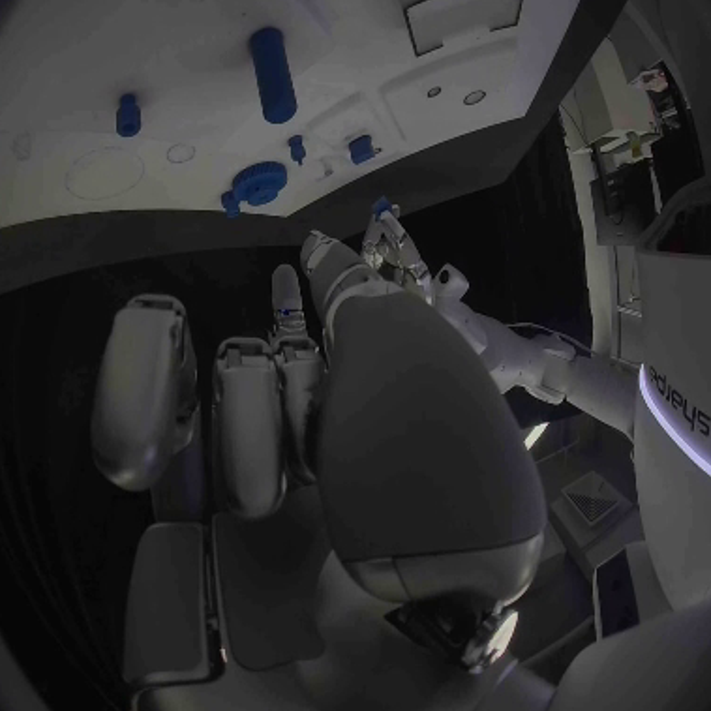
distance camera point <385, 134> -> 23.0cm.
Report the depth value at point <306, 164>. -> 25.2cm.
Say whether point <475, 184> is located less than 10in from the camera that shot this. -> No.
